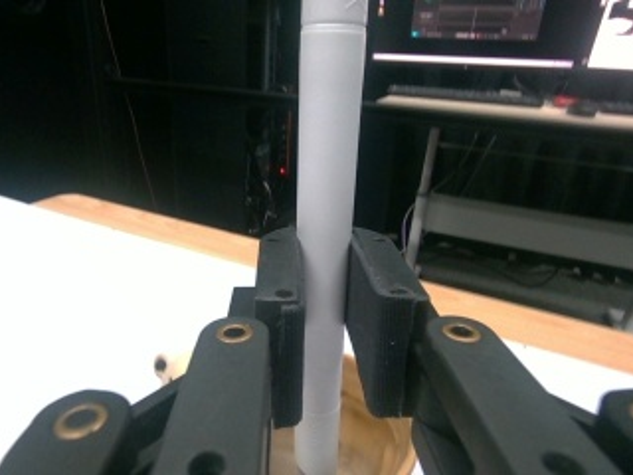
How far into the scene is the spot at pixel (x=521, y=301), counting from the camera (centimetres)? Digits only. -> 174.9
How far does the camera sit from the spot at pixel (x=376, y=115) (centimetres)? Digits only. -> 107.6
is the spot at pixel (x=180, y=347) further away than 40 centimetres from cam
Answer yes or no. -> no
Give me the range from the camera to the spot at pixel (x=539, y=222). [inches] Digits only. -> 62.9
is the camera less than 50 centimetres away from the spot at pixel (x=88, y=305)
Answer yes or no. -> yes
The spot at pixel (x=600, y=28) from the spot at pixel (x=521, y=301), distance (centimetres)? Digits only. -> 96.0
